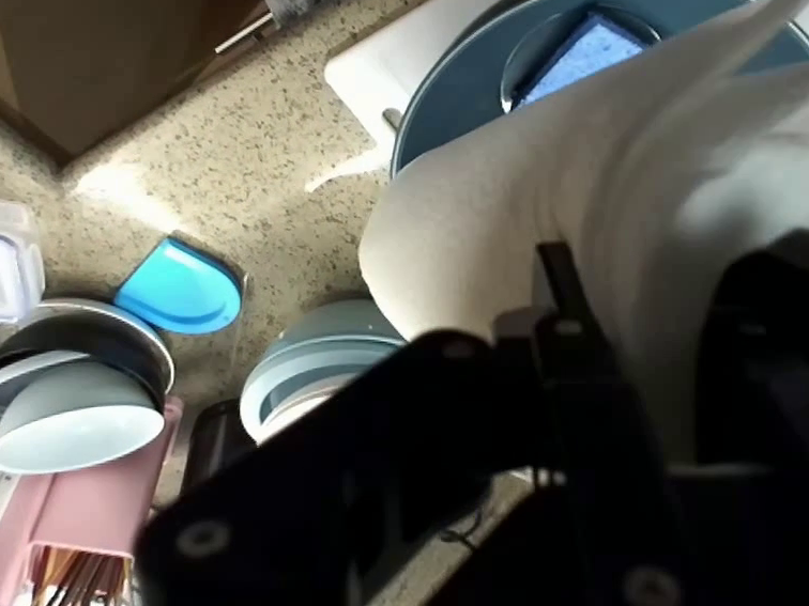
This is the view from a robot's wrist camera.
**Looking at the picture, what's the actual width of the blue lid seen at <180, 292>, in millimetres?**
104 millimetres

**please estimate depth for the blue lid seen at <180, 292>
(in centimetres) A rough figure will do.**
76 centimetres

